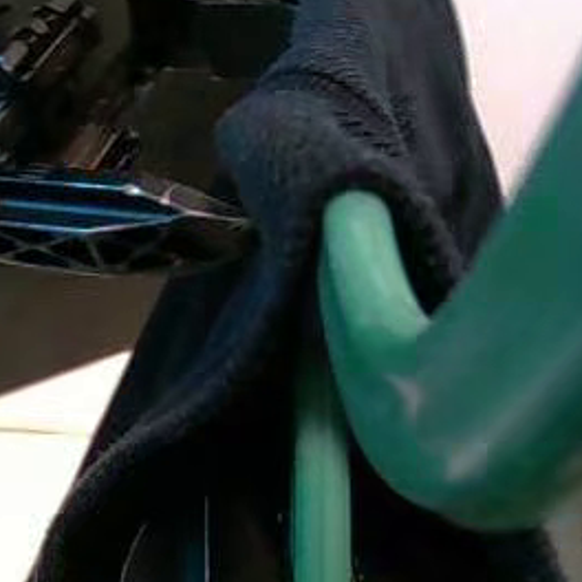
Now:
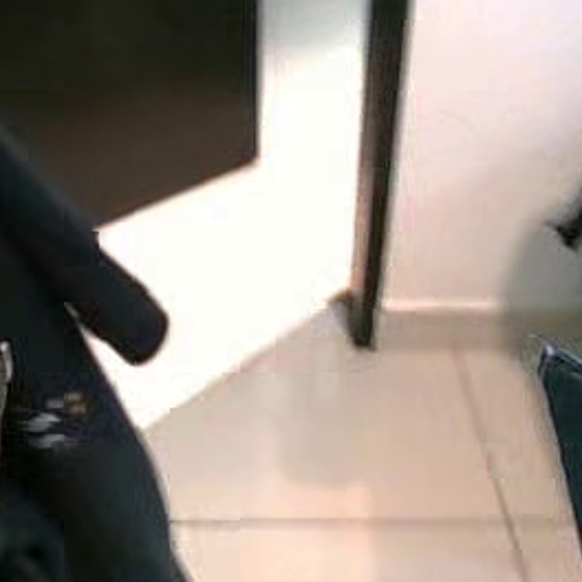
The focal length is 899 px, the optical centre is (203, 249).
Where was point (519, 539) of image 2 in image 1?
out of view
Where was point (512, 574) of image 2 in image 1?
out of view
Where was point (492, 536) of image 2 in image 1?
out of view
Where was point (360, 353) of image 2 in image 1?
hidden
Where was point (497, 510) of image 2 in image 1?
out of view
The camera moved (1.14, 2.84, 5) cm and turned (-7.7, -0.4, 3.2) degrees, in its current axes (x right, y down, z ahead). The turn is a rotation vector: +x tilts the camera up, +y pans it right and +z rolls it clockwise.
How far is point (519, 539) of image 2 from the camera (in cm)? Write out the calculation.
In image 1: out of view, so can't triangulate
Depth ≈ 107.1 cm
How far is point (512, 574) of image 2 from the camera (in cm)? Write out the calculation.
In image 1: out of view, so can't triangulate
Depth ≈ 103.1 cm
